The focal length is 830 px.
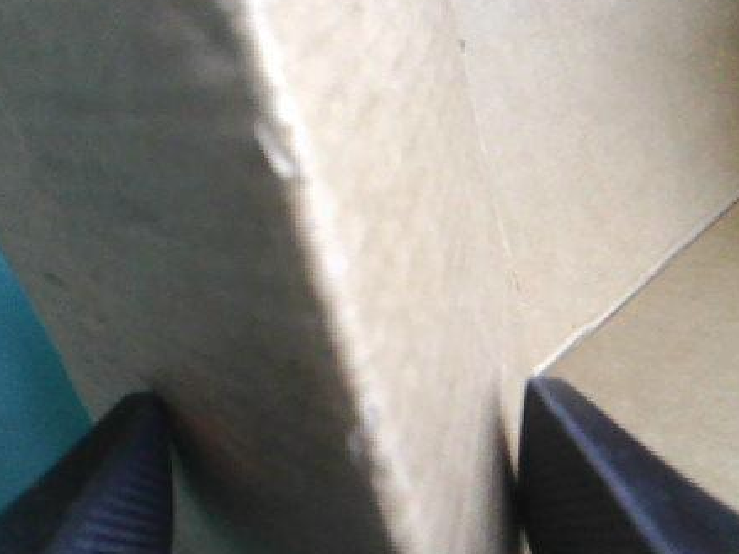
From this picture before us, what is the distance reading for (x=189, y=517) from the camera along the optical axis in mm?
138

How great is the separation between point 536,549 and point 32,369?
22.2 cm

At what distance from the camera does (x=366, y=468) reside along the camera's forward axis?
87mm

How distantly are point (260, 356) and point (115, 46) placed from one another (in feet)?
0.114

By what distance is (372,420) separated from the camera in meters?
0.084

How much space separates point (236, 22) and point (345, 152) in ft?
0.060

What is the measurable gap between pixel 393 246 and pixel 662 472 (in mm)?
37

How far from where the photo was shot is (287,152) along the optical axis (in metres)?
0.072

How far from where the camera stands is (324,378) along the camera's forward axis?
0.270 feet

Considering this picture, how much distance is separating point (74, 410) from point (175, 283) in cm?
21.9

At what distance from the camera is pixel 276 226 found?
0.075 metres

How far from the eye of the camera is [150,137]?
0.267 feet

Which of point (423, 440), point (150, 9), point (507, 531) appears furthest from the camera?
point (507, 531)

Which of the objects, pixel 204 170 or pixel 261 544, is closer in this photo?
pixel 204 170

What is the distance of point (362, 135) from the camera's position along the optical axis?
85 mm

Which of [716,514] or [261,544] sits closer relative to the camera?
[716,514]

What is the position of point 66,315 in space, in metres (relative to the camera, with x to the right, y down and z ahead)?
(-0.048, 0.006, 0.132)

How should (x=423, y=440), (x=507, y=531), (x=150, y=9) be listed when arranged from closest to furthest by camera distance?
(x=150, y=9), (x=423, y=440), (x=507, y=531)

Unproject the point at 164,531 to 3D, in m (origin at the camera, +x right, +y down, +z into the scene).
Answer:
(-0.027, 0.034, 0.112)

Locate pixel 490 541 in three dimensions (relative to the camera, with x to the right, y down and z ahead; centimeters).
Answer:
(1.6, 3.5, 11.6)

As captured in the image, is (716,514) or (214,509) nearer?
(716,514)

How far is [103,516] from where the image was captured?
0.089 m
